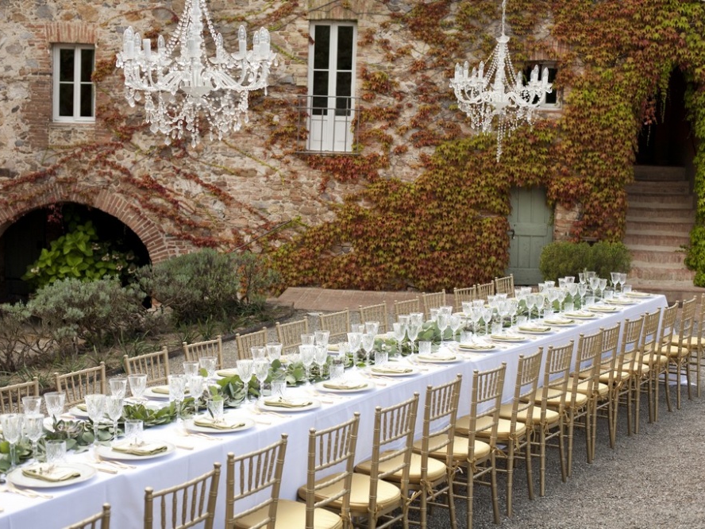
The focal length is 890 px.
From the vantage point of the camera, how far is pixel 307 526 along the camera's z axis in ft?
12.4

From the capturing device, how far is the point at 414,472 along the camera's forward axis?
4693 millimetres

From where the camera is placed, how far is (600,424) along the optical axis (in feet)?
24.0

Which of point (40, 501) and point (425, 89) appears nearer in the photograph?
point (40, 501)

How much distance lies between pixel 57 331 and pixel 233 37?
6.33 m

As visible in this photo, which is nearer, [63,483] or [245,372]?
[63,483]

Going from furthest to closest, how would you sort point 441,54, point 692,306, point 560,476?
point 441,54 > point 692,306 > point 560,476

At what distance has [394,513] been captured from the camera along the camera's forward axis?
518cm

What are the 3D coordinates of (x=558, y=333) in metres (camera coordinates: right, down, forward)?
(1.60, 0.53, 6.93)

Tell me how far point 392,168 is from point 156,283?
4.42m

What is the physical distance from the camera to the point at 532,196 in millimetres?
13426

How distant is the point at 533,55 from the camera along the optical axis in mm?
13145

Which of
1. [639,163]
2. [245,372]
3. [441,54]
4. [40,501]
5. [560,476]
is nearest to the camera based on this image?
[40,501]

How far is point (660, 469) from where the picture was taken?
20.2 ft

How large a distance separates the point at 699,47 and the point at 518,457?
9.21 m

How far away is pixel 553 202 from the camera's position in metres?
13.3

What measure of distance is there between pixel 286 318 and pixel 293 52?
4.40m

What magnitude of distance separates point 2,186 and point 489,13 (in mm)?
7770

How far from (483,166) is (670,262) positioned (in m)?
3.23

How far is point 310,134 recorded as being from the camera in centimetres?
1348

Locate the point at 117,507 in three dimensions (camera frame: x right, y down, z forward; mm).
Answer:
(-905, 939, 3422)

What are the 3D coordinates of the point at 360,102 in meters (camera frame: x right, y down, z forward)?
(0.12, -2.42, 13.27)

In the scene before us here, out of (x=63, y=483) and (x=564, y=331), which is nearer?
(x=63, y=483)
